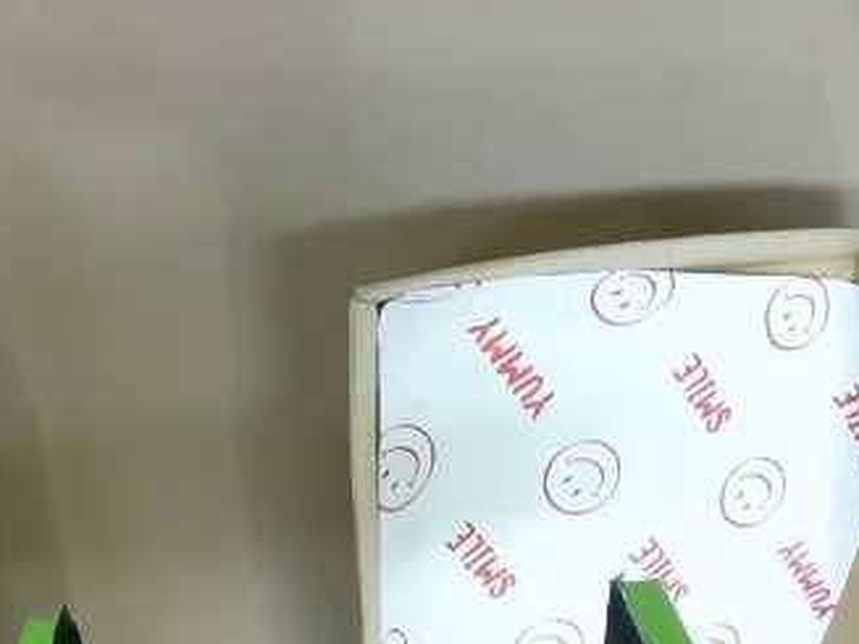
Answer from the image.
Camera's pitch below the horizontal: 72 degrees
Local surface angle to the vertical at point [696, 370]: 83 degrees
